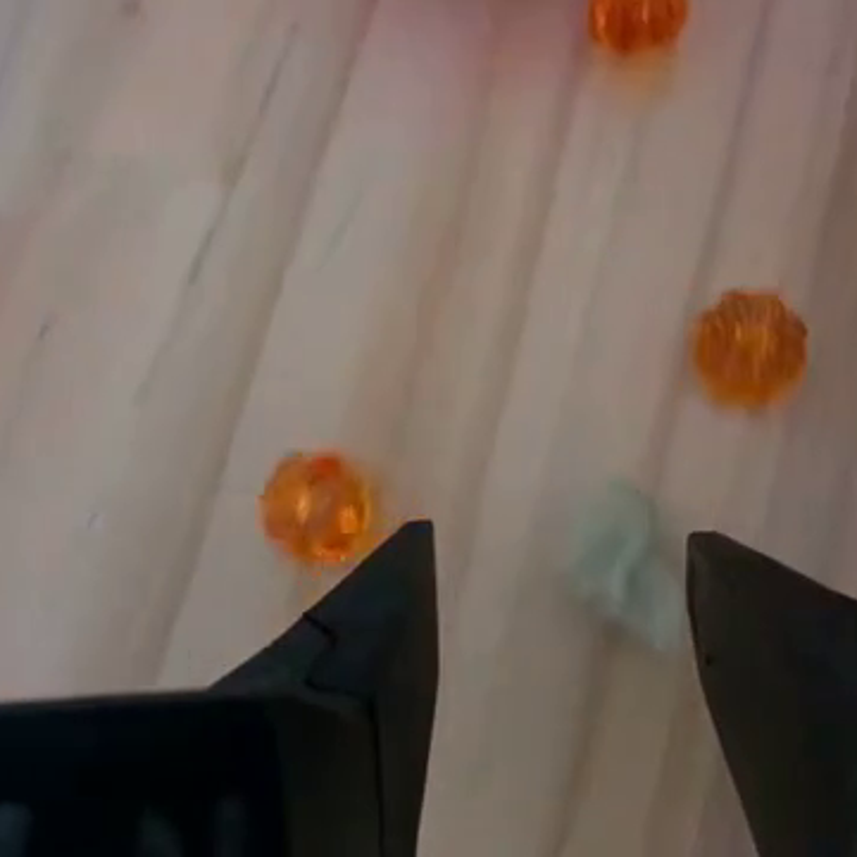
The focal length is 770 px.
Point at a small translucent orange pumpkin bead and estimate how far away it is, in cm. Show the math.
Pixel: (317, 498)
Opposite edges: (260, 508), (372, 508)
Apparent size = 372 - 260 = 112 px
Real size: about 2.3 cm
Depth = focal length * real size / apparent size = 770 * 2.3 / 112 = 15.8 cm
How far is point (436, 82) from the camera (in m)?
0.186
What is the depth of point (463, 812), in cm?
14.9
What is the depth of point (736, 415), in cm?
16.1
